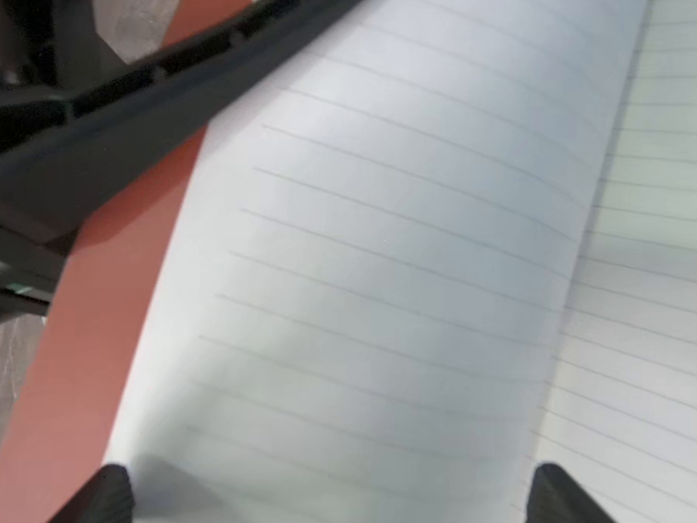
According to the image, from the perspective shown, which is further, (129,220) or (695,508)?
(695,508)

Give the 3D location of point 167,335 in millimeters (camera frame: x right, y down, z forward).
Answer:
(-37, 13, 106)

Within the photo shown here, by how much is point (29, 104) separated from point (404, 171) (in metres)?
0.069

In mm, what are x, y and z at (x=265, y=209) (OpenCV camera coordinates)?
(-17, -10, 102)

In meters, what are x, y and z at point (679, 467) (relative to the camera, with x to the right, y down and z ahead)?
(0.094, 0.054, 0.159)

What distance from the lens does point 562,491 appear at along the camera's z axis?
0.296 feet

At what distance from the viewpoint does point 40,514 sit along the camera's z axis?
0.111 m

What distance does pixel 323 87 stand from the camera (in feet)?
0.325

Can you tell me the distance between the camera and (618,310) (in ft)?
0.559

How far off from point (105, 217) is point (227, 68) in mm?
42

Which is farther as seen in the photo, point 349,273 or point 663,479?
point 663,479

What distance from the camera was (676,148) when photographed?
16.1cm

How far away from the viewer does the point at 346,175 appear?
0.329 ft

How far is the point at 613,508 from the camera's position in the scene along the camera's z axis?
0.557ft

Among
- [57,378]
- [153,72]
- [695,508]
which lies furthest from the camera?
[695,508]

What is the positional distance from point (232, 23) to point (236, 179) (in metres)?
0.028

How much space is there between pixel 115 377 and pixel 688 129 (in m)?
0.172

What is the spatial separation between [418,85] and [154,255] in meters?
0.063

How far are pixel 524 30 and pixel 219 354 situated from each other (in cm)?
8.8

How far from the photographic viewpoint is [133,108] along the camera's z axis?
0.090m

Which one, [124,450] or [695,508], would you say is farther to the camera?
[695,508]

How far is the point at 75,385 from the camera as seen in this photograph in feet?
0.368

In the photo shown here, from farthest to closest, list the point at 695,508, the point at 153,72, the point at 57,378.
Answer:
1. the point at 695,508
2. the point at 57,378
3. the point at 153,72
